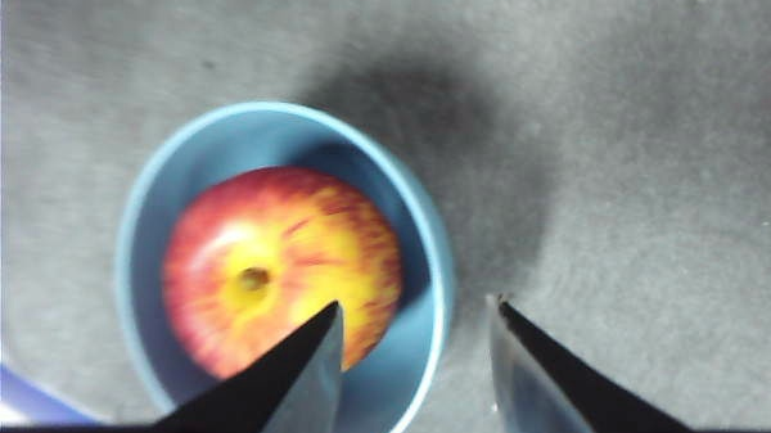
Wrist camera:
Do we move right or left to line up with the blue bowl at (233, 140)?

left

In the direction the fingers point, how far is the apple at (275, 243) ahead of the jaws (centimeters)?

4.2 centimetres

To center the gripper on the apple at (275, 243), go left or right?

left

What up/down adjustment of the end effector, in its own frame, centers it on the blue bowl at (233, 140) (centimeters)?

up: 2.0 centimetres

With 3.7 centimetres more along my pointing direction, would I still be short of the blue bowl at (233, 140)? Return a boolean.

true

